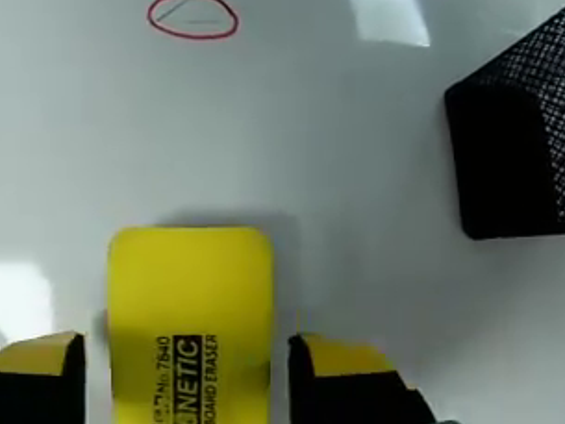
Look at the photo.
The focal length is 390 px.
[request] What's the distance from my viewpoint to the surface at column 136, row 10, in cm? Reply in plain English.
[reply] Maybe 14.0 cm.
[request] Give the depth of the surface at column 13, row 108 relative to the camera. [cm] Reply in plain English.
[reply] 12.4 cm, roughly.
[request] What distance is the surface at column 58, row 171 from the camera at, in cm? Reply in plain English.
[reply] It's roughly 12.7 cm from the lens.
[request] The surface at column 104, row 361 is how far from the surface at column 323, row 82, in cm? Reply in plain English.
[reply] The distance is about 13.9 cm.
